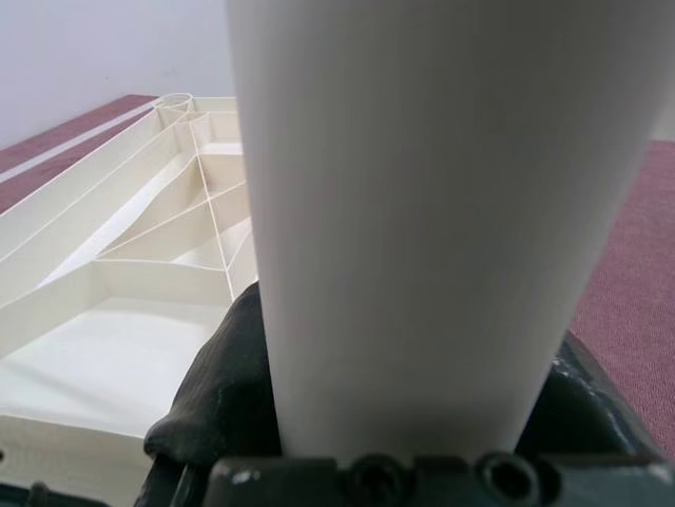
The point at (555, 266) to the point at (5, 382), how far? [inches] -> ~11.0 inches.
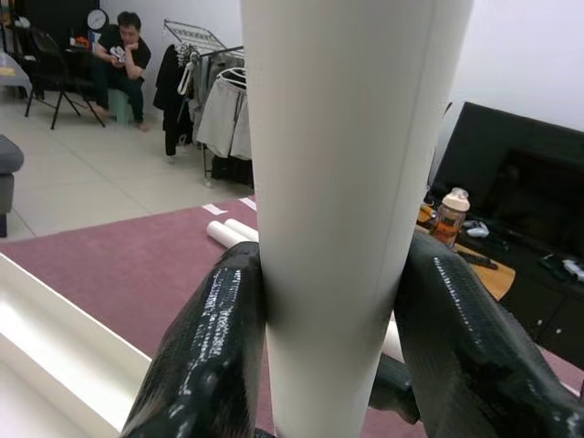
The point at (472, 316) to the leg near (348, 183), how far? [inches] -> ~1.2 inches.
